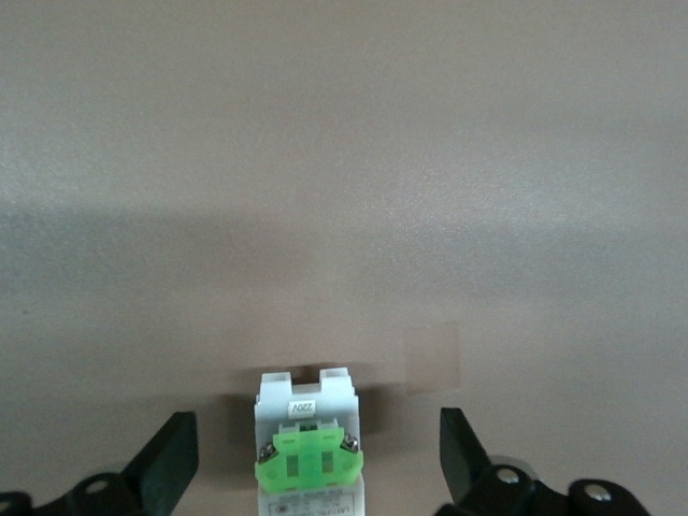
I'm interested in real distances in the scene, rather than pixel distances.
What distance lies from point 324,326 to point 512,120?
115 millimetres

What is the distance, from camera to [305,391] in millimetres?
154

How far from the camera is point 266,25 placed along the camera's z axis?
154 millimetres

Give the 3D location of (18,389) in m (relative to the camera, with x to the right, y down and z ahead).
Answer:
(-0.119, 0.046, 0.150)

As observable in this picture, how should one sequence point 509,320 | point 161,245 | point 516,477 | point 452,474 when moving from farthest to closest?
point 509,320, point 161,245, point 452,474, point 516,477

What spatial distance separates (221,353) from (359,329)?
55 millimetres

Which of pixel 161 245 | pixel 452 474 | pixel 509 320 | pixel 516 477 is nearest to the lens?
pixel 516 477

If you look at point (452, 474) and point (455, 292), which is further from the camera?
point (455, 292)

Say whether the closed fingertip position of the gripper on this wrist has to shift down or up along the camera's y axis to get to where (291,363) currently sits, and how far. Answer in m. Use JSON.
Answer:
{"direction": "up", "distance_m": 0.022}

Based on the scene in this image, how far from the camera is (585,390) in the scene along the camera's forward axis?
18.8cm

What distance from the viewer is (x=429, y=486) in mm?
179

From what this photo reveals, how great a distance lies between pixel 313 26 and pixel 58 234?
121 millimetres

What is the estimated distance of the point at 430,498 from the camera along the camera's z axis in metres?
0.180

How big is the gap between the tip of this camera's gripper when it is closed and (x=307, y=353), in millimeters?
27

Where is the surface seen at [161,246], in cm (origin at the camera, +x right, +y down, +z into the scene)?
(-6.9, -0.6, 15.4)

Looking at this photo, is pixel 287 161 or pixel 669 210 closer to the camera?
pixel 287 161

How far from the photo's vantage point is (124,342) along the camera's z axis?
154 millimetres

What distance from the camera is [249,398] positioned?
0.538 ft

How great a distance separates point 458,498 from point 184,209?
0.439 ft

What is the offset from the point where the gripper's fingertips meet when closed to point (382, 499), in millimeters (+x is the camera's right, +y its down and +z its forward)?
(25, 39, 12)

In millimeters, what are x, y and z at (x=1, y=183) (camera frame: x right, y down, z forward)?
(-120, -28, 144)

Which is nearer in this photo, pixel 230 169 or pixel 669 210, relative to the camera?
pixel 230 169

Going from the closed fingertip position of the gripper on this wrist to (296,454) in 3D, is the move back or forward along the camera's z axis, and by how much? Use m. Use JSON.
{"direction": "back", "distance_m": 0.021}

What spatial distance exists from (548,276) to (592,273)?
22 mm

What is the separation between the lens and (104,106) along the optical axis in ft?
0.483

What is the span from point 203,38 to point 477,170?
11.7 cm

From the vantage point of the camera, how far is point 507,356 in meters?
0.180
